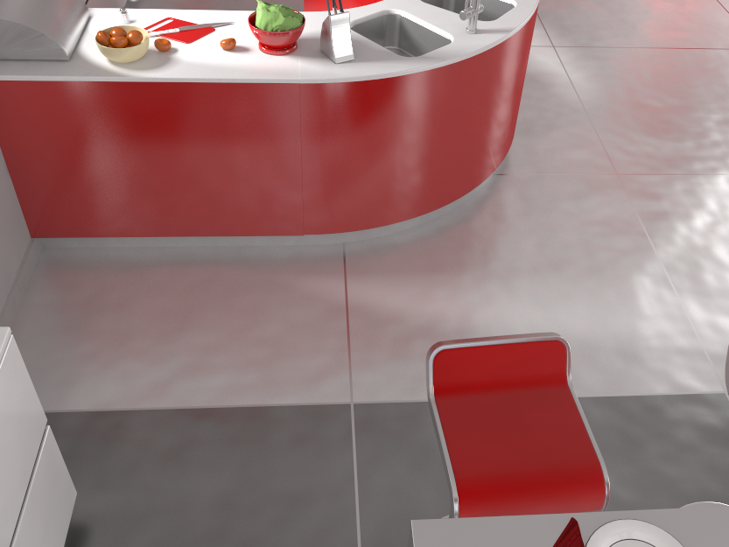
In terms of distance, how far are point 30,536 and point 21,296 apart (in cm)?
143

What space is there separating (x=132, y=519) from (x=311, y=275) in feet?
4.34

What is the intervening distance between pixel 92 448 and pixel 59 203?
114 centimetres

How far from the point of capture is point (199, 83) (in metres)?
3.02

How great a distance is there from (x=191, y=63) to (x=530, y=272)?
1732 mm

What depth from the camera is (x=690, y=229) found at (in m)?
3.83

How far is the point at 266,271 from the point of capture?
11.5ft

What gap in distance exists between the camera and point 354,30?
346 centimetres

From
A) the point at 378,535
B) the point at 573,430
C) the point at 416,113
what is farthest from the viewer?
the point at 416,113

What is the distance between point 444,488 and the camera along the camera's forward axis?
271 cm

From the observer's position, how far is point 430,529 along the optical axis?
59.0 inches

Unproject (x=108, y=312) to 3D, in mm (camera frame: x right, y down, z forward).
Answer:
(-1074, 165, 3290)

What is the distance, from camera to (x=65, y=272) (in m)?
3.46

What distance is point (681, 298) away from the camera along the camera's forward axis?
3.46m

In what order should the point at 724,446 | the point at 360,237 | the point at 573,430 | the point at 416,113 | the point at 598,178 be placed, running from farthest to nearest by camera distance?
the point at 598,178
the point at 360,237
the point at 416,113
the point at 724,446
the point at 573,430

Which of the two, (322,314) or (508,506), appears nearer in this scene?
(508,506)

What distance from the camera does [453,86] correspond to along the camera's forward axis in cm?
329

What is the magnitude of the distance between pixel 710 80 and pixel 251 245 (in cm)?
330

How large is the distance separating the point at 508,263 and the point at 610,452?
3.49ft

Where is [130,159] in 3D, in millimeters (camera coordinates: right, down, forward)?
(-963, -469, 3240)

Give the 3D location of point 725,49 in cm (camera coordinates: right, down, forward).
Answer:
(252, -156, 534)

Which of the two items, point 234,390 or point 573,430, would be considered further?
point 234,390
